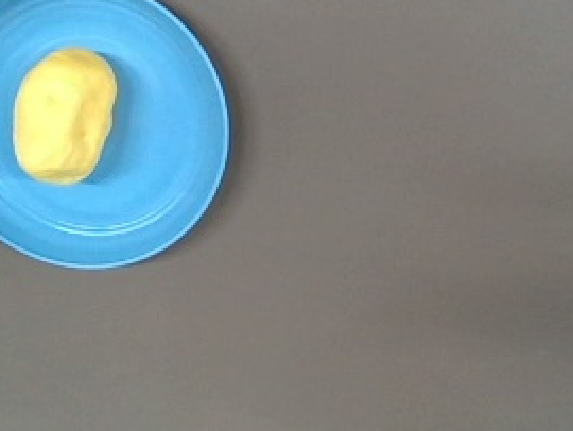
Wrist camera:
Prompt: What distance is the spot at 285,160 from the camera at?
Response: That's 57.7 cm.

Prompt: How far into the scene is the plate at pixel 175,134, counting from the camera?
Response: About 56.7 cm.

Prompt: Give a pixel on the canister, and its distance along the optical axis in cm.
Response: I'd need a view that shows the canister, and this one doesn't.

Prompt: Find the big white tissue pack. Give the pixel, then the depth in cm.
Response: This image doesn't seem to have a big white tissue pack in it.

